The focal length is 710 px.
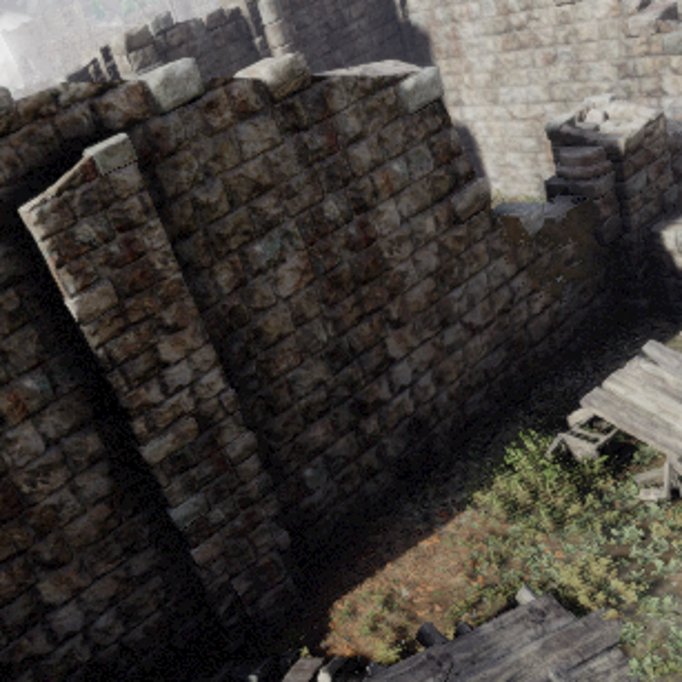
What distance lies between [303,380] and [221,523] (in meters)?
2.18

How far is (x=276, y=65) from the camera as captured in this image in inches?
330

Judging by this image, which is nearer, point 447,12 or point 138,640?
point 138,640

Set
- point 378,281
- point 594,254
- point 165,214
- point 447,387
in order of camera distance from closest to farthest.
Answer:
point 165,214
point 378,281
point 447,387
point 594,254

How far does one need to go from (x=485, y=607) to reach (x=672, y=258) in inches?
287

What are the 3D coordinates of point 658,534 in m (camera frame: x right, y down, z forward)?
(3.72, 2.28, 9.66)

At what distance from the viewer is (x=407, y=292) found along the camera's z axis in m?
10.7

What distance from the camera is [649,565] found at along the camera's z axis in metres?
9.38

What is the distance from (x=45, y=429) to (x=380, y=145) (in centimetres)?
574

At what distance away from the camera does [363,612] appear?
9.80 metres

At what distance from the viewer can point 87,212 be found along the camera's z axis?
698 centimetres

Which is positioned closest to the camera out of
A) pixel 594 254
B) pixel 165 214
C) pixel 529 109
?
pixel 165 214

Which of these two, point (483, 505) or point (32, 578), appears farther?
point (483, 505)

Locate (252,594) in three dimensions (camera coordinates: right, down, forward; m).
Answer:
(-1.25, 3.31, 9.62)

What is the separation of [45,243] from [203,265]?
2.12m

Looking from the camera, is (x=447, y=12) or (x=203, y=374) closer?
(x=203, y=374)

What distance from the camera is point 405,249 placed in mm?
10523

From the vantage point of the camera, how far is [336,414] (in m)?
10.4

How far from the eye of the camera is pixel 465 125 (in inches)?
852

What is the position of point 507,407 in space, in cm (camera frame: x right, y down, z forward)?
(269, 106, 1285)

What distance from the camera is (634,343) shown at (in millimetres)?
13485

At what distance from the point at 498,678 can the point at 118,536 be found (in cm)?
443

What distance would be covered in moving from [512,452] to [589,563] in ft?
6.48
